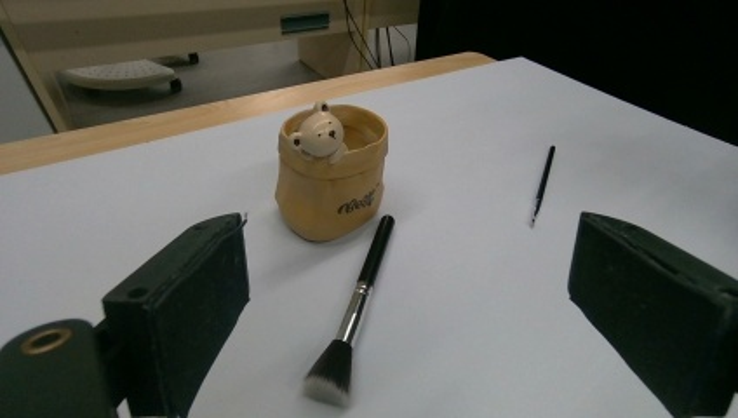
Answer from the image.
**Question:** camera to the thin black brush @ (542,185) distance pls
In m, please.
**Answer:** 0.367 m.

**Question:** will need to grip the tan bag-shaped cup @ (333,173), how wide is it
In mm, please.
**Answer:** 74 mm.

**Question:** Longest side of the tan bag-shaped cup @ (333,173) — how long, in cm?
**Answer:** 10.5 cm.

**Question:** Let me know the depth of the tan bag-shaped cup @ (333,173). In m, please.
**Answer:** 0.249 m.

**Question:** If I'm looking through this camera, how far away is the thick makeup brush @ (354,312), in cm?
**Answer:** 23.5 cm.

